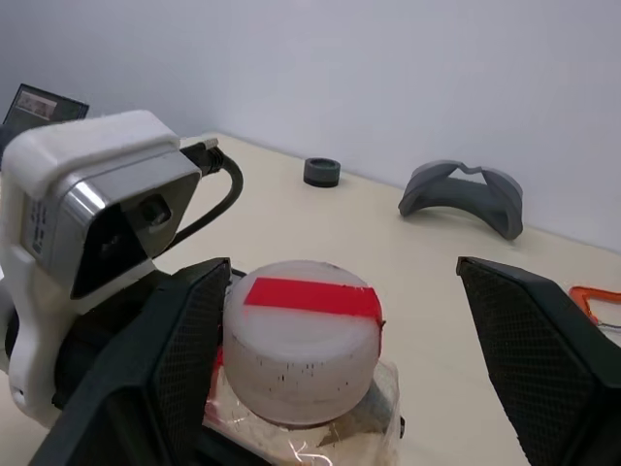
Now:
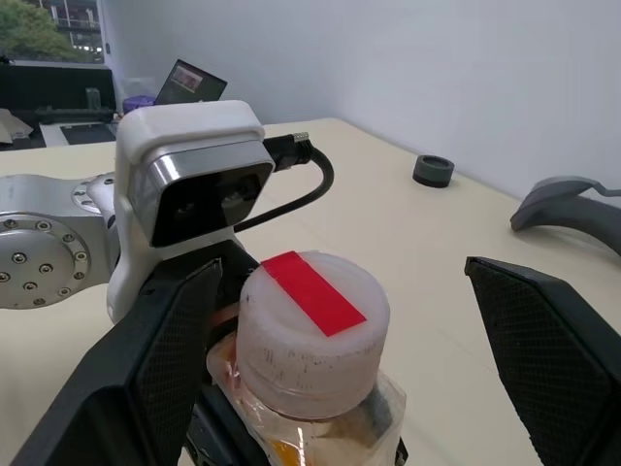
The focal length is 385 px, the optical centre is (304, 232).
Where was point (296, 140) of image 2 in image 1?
[207, 147]
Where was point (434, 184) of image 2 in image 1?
[325, 185]
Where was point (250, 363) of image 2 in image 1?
moved
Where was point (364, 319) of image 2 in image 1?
moved
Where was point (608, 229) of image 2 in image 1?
[475, 202]
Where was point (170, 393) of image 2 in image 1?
on the gripper
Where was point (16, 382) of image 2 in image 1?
out of view
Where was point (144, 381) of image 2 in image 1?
on the gripper
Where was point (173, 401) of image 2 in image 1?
on the gripper
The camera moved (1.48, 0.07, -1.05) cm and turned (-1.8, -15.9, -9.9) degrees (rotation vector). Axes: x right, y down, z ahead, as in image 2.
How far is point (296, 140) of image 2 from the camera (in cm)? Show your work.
Same point in image 1: (207, 147)
Lens distortion: small
Without the rotation = (207, 147) rotated by (1.8, 15.9, 9.9) degrees = (332, 130)
Shift in x = 332 - 296 = 36 px
Pixels from centre = 332 - 304 = 28 px
Depth = (focal length · move right - pixels from centre · move ahead) / shift = (385 · 1.48 - 28 · (-1.05)) / 36 = (569.8 - (-29.4)) / 36 = 599.2 / 36 = 16.6 cm
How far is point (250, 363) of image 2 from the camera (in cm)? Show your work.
Same point in image 1: it moved, so can't triangulate
Depth ≈ 9.5 cm
